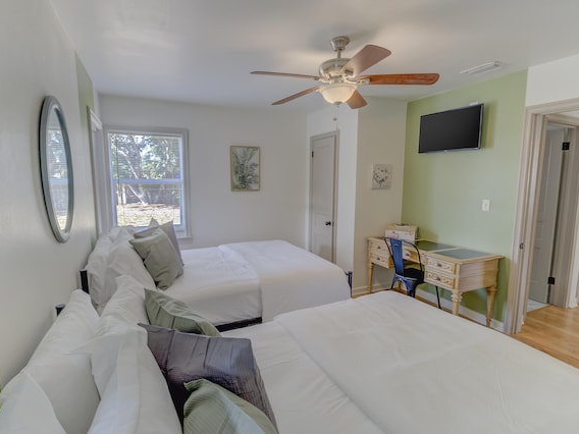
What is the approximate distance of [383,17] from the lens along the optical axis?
1.83 metres

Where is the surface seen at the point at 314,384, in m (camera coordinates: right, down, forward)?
(0.10, 0.69, 1.25)

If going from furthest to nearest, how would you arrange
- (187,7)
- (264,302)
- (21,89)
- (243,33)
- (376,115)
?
(376,115), (264,302), (243,33), (187,7), (21,89)

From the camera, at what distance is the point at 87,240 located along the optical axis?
229 centimetres

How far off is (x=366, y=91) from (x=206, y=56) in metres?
1.82

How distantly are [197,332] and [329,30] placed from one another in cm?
194

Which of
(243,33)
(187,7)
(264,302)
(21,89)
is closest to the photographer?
(21,89)

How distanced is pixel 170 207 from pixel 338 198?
7.33 feet

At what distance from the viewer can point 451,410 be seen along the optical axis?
43.8 inches

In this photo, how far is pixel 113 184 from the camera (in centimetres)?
364

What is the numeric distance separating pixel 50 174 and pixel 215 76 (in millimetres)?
1905

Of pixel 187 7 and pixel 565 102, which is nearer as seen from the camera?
pixel 187 7

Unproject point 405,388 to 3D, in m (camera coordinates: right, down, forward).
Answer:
(0.45, 0.68, 1.21)

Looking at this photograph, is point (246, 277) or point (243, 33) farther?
point (246, 277)

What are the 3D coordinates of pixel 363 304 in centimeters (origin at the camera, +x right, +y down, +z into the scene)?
(48, 57, 201)

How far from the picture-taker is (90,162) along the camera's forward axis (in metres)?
2.63

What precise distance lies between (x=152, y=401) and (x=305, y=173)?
164 inches

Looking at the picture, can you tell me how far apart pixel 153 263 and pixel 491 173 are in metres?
3.24

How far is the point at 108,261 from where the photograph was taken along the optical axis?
195cm

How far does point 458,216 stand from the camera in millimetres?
3407

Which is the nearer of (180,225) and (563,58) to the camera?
(563,58)

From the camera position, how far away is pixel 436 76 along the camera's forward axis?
75.8 inches

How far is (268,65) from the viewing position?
2.61 metres
